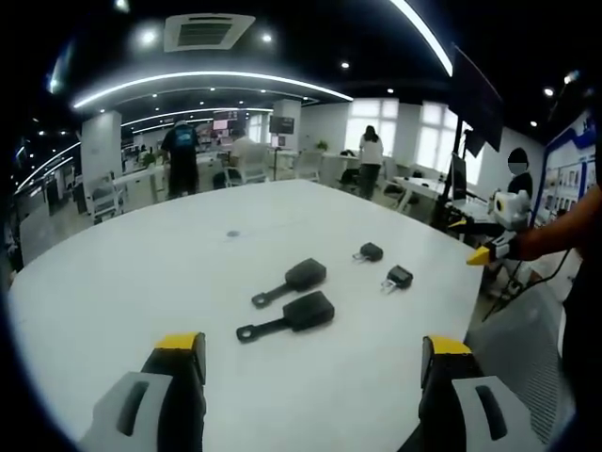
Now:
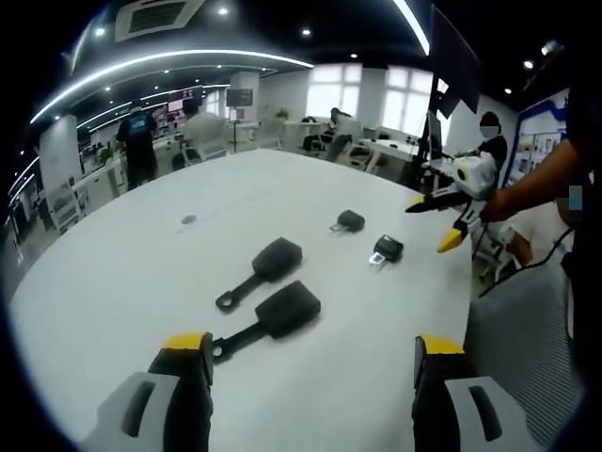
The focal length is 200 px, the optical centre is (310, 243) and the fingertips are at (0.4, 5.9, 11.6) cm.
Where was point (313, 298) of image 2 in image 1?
[329, 304]
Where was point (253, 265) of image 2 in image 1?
[285, 276]
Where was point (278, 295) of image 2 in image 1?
[302, 299]
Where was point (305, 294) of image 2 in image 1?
[323, 301]
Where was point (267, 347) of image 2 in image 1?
[288, 337]
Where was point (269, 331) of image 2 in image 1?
[291, 326]
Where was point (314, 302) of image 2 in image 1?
[330, 308]
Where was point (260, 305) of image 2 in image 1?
[286, 305]
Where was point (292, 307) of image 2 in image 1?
[312, 310]
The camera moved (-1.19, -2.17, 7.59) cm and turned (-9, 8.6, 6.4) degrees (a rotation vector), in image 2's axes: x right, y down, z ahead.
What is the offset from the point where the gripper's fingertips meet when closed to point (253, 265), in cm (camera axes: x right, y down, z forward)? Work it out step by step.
In image 1: (285, 276)
Lens distortion: small
Corrected for the turn = (285, 276) rotated by (9, -8.6, -6.4) degrees = (256, 249)
Shift in y = 249 - 265 = -16 px
Pixels from centre = 249 - 243 = 6 px
Depth = (focal length * move down - pixels from centre * move ahead) / shift = (200 * (-2.17) - 6 * 7.59) / (-16) = (-434 - 45.54) / (-16) = -479.54 / (-16) = 30.0 cm
Right of the camera ~ -8.8 cm
Down from the camera ~ 3.4 cm
Offset = (right, down, depth) - fingertips = (-8.8, 3.4, 30.0) - (0.4, 5.9, 11.6) = (-9.2, -2.5, 18.4) cm
Would closing now pinch that exact spot? no
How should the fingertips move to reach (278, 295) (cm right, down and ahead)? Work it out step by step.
In image 1: (302, 299)
Lens distortion: small
Corrected for the turn = (302, 299) rotated by (9, -8.6, -6.4) degrees = (277, 269)
Shift in y = 269 - 295 = -26 px
Pixels from centre = 269 - 243 = 26 px
Depth = (focal length * move down - pixels from centre * move ahead) / shift = (200 * (-2.17) - 26 * 7.59) / (-26) = (-434 - 197.34) / (-26) = -631.34 / (-26) = 24.3 cm
Right of the camera ~ -3.9 cm
Down from the camera ~ 6.5 cm
Offset = (right, down, depth) - fingertips = (-3.9, 6.5, 24.3) - (0.4, 5.9, 11.6) = (-4.3, 0.6, 12.7) cm
Would closing now pinch that exact spot? no
